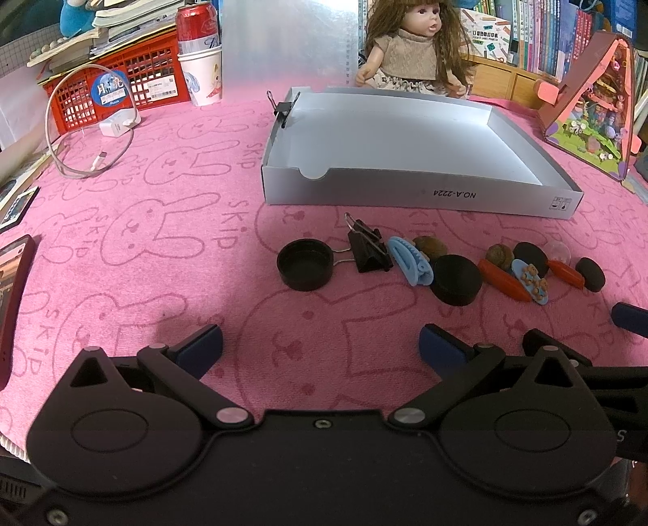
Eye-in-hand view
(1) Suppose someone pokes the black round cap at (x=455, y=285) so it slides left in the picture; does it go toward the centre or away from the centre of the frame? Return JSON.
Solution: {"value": "toward the centre"}
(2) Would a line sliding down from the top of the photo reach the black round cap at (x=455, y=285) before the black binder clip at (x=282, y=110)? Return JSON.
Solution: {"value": "no"}
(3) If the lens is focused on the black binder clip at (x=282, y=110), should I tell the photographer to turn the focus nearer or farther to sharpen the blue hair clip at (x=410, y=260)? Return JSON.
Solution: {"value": "nearer"}
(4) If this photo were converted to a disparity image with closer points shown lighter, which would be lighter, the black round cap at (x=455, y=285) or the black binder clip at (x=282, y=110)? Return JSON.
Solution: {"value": "the black round cap"}
